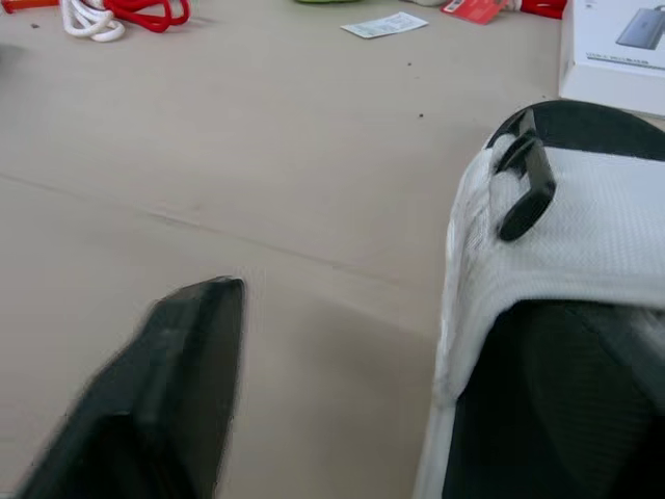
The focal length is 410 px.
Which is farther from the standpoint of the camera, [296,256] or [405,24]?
[405,24]

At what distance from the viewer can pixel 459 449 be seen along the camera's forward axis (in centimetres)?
9.8

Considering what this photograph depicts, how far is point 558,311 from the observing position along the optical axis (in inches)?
2.78

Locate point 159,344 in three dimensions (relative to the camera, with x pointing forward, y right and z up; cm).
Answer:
(6.4, -2.7, -1.5)

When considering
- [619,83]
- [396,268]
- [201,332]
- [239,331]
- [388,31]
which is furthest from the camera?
[388,31]

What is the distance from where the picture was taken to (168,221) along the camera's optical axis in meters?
0.19

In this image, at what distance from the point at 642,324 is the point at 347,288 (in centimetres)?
10.2

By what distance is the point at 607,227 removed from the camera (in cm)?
8.6

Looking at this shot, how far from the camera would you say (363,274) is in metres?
0.16

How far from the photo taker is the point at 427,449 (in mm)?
106

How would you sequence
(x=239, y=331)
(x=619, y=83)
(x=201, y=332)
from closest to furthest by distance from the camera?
(x=201, y=332) < (x=239, y=331) < (x=619, y=83)

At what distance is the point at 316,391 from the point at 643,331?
8.0cm

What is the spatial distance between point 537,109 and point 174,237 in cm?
15.5

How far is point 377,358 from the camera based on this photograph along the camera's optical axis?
0.13m

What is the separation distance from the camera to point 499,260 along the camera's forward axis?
9.0cm

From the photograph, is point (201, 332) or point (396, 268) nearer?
point (201, 332)

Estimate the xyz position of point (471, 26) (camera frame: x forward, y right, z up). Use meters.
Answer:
(0.385, 0.130, 0.212)

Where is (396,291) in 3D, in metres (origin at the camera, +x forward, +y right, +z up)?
(0.156, 0.024, -0.016)

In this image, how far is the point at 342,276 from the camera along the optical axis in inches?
6.38

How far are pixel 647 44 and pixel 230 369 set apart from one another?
38.1cm

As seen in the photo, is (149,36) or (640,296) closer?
(640,296)

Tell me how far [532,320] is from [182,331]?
0.06m

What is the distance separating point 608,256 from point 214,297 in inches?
3.05
